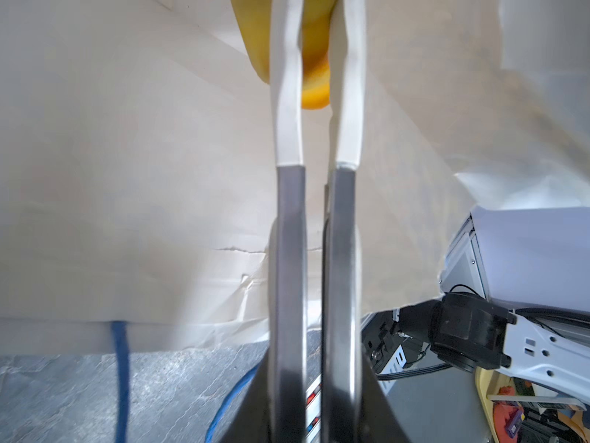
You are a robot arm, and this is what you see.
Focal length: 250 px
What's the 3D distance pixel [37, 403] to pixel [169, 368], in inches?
3.3 inches
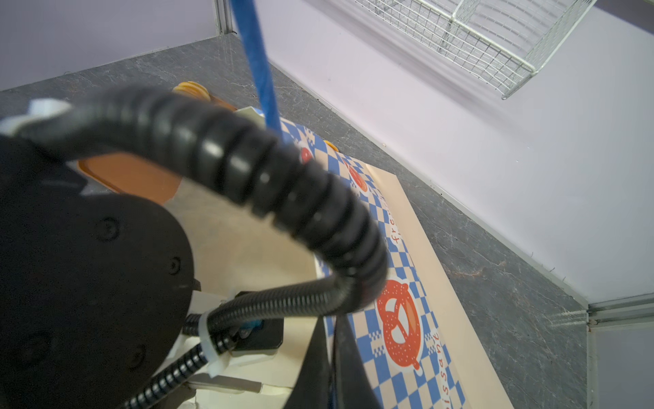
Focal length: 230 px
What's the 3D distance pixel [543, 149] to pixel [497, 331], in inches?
12.4 inches
